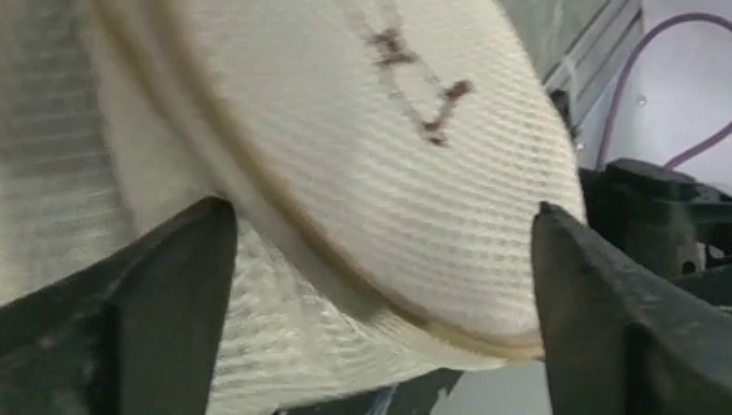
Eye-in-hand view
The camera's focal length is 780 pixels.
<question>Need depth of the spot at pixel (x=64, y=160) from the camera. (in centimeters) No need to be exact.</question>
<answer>15 cm.</answer>
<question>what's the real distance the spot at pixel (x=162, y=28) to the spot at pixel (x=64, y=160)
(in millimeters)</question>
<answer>38 mm.</answer>
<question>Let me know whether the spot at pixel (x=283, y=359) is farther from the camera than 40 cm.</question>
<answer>Nope.</answer>
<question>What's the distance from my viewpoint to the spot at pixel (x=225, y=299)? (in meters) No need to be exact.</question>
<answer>0.15 m.</answer>
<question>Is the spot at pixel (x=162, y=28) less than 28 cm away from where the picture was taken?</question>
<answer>Yep.</answer>
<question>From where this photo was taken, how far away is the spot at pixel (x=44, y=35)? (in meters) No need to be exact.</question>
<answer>0.15 m.</answer>
